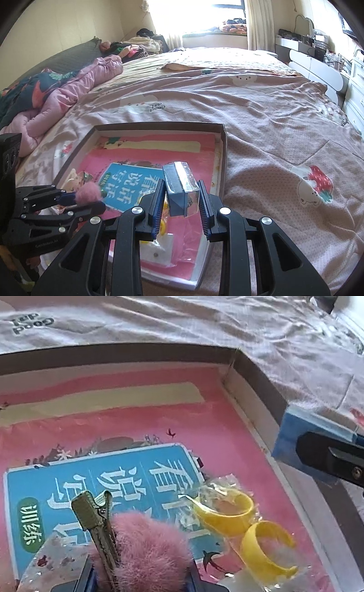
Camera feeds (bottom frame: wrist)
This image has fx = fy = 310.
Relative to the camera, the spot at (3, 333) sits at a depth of 259 millimeters.
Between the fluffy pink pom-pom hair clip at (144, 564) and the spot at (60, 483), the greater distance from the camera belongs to the spot at (60, 483).
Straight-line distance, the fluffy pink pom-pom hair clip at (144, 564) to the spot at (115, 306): 323 millimeters.
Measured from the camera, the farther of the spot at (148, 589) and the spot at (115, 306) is the spot at (115, 306).
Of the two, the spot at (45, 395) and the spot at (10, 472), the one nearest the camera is the spot at (10, 472).
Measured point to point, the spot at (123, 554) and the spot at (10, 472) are 113 millimeters apart.
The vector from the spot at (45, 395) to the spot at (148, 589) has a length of 177 millimeters.
